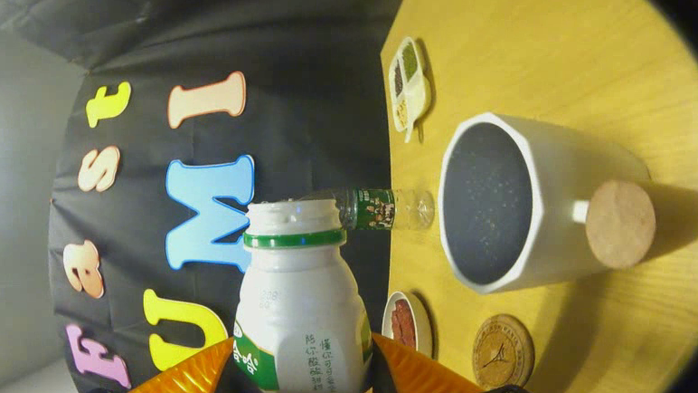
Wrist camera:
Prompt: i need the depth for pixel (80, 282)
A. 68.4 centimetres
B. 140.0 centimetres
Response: A

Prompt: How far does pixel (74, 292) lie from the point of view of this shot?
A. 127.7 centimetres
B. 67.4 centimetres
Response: B

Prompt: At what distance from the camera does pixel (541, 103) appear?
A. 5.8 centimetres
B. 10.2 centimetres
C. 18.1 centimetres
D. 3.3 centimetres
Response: C

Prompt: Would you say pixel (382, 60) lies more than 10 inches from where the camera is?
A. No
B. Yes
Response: B

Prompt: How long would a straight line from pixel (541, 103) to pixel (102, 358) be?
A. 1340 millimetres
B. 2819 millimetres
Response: A

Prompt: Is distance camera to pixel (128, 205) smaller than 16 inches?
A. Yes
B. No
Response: B

